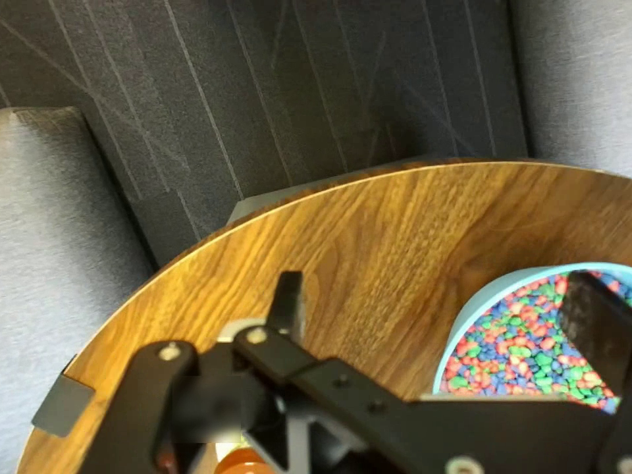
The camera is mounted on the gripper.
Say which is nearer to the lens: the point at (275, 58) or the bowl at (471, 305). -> the bowl at (471, 305)
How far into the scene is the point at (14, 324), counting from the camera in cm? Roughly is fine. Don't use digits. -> one hundred four centimetres
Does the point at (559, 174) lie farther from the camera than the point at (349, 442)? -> yes
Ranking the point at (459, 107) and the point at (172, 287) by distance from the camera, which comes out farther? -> the point at (459, 107)
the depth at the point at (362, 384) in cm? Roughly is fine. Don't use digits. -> nine centimetres
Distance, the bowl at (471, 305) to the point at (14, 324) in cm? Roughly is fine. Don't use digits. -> one hundred three centimetres
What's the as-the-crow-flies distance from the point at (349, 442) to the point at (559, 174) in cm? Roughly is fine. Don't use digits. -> thirty centimetres
